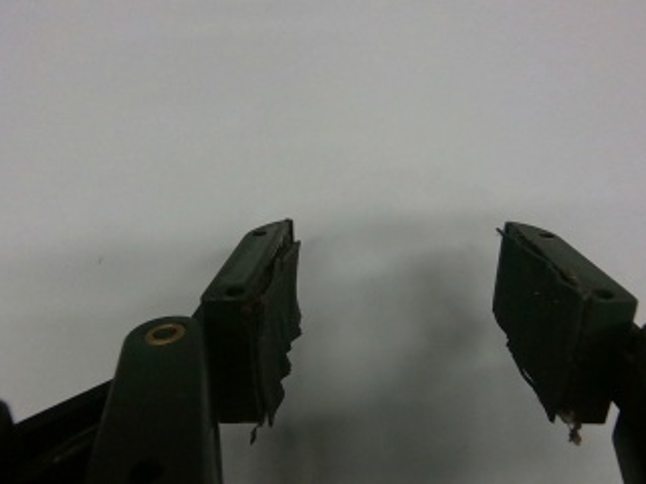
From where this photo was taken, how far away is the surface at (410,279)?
Roughly 14.0 cm
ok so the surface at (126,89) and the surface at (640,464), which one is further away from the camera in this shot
The surface at (126,89)
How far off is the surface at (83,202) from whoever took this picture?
Roughly 15.6 cm
